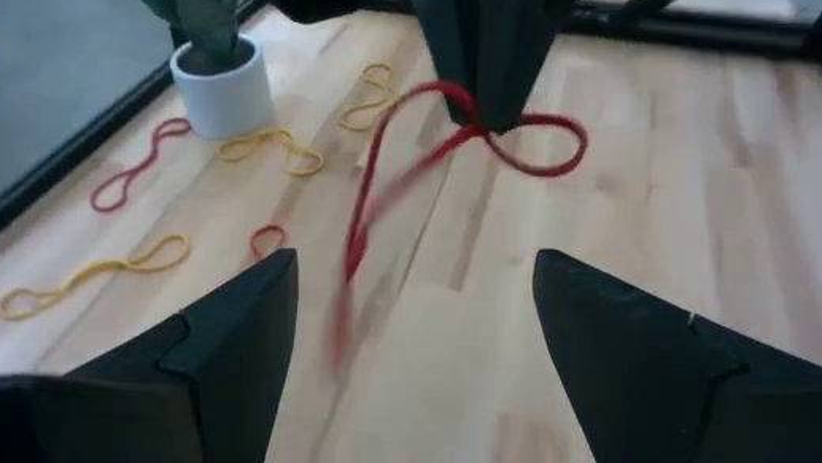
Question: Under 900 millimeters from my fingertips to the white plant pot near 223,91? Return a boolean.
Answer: true

